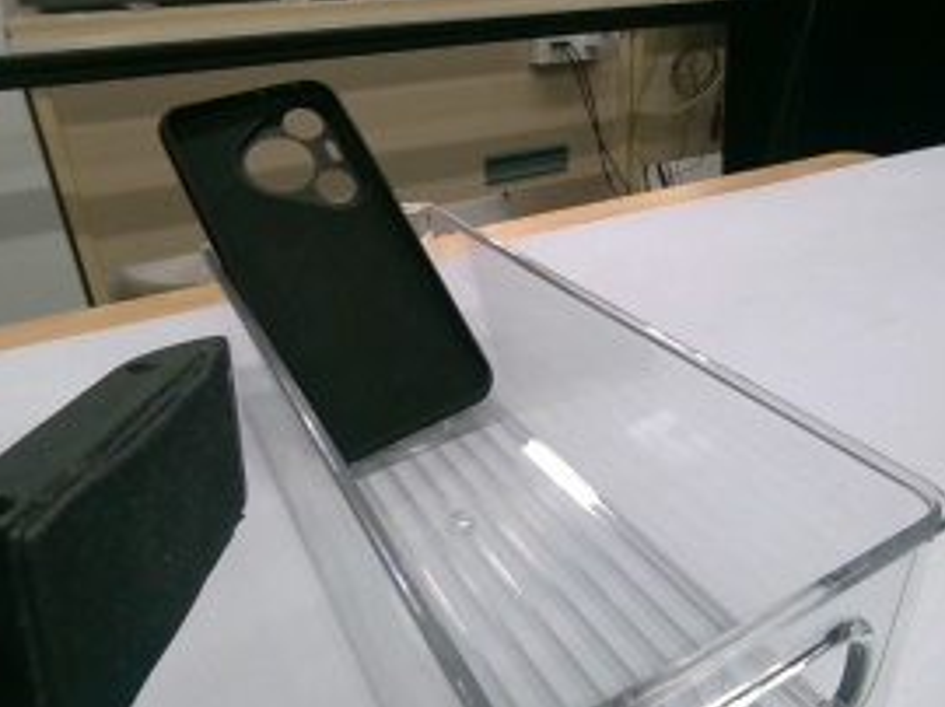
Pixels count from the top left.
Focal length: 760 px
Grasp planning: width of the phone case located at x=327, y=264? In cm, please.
7.7
